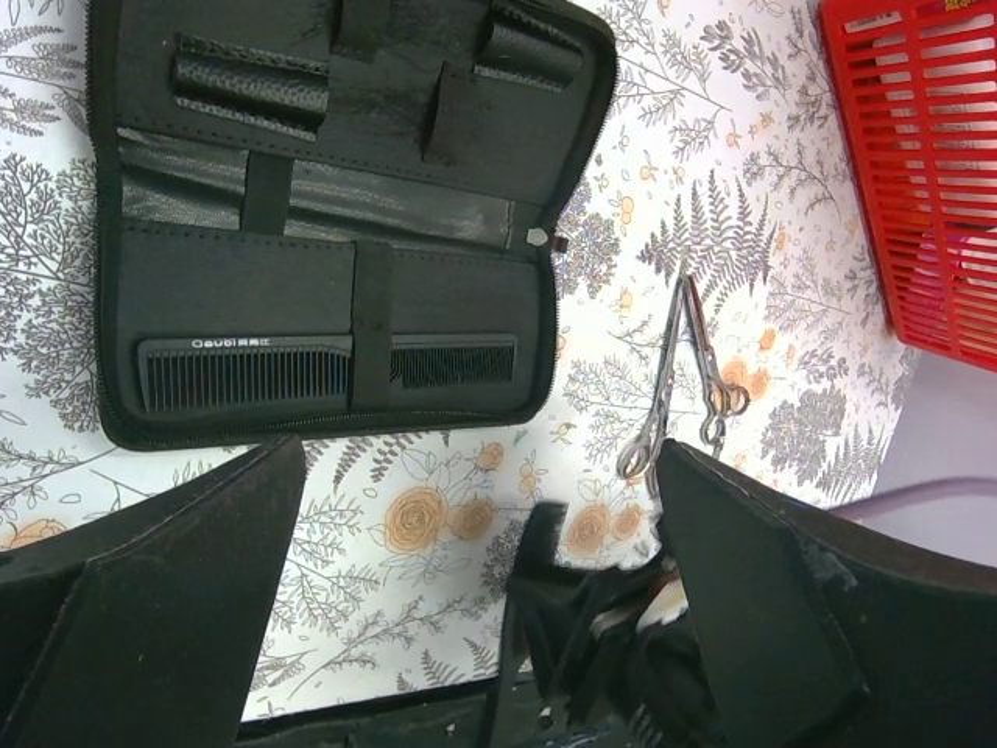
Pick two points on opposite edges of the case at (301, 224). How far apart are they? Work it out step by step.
True size ≈ 21.1 cm
Endpoints: (98, 224), (555, 224)
Size in the image = 555 − 98 = 457 px
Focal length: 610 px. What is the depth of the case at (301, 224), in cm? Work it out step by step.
Depth = focal length × true size / size in the image = 610 × 21.1 / 457 = 28.2 cm
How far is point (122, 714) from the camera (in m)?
0.078
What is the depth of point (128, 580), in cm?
7.8
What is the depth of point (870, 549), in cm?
8.2
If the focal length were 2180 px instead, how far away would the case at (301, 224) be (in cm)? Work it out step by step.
Depth = focal length × true size / size in the image = 2180 × 21.1 / 457 = 100.7 cm
